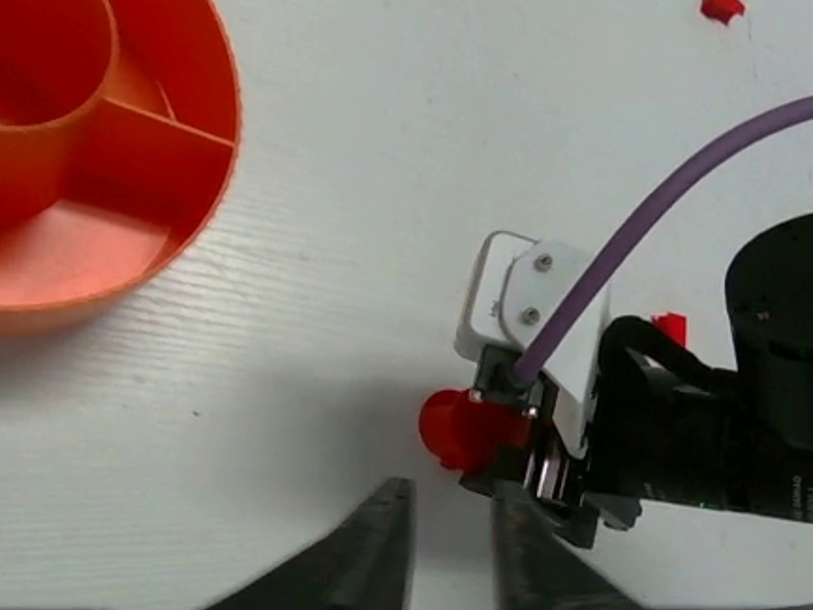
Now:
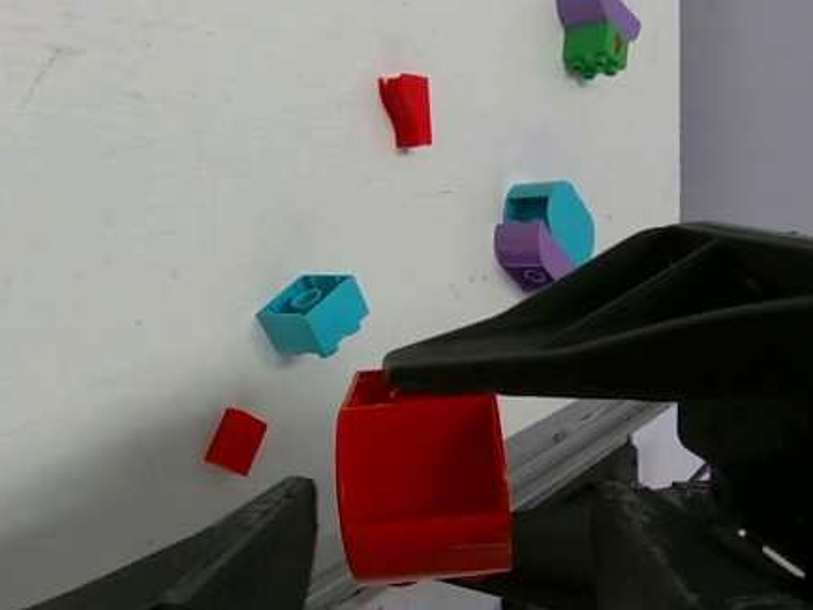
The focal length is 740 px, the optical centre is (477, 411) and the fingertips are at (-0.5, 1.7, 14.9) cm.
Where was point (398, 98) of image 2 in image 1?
[664, 327]
